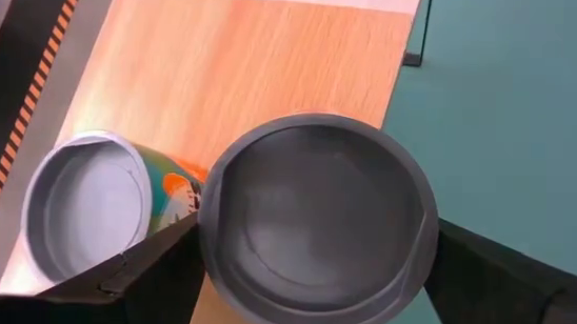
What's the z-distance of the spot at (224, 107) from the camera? 18.1 cm
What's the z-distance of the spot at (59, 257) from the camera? 12.9 cm
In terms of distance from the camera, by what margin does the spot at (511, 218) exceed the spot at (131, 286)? 19.7 cm
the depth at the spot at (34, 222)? 13.3 cm
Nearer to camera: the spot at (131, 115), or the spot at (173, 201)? The spot at (173, 201)
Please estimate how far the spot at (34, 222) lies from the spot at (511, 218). 29.6 cm
